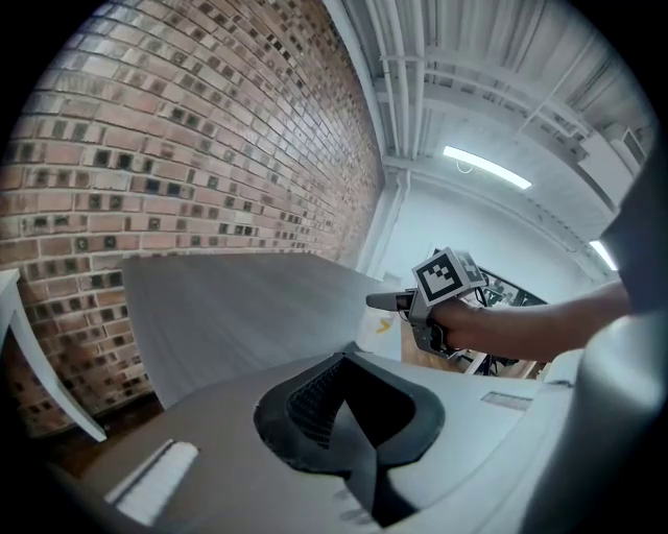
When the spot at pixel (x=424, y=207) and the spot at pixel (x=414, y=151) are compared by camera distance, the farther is the spot at pixel (x=424, y=207).
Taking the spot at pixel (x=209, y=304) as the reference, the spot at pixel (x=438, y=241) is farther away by 2.38 m.
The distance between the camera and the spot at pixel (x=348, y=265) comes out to 2.64 m.
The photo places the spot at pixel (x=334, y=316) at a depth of 0.46 m.
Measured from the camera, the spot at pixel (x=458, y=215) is 2.50 m away.
